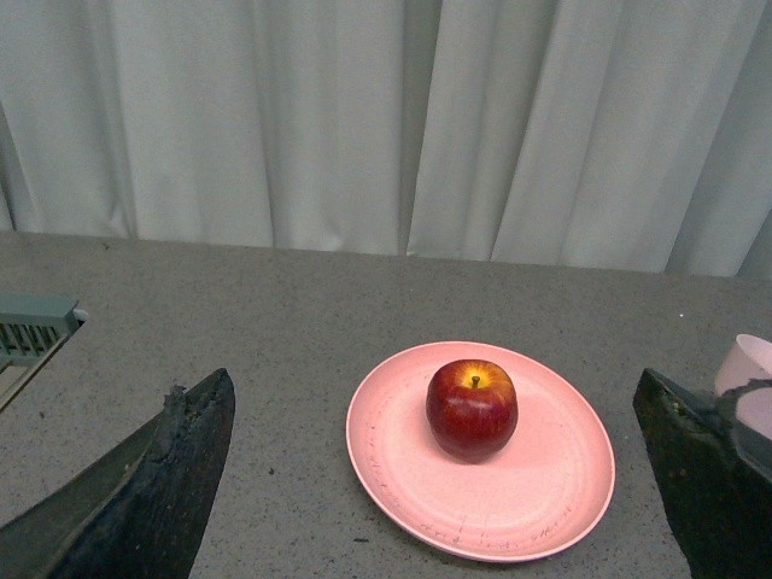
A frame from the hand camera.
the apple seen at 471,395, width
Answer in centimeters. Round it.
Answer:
7
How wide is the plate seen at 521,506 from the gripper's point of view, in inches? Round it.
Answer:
9
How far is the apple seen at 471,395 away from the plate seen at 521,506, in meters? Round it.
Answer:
0.10
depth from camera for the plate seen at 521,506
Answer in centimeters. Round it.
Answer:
38
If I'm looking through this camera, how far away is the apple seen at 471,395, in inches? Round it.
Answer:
15
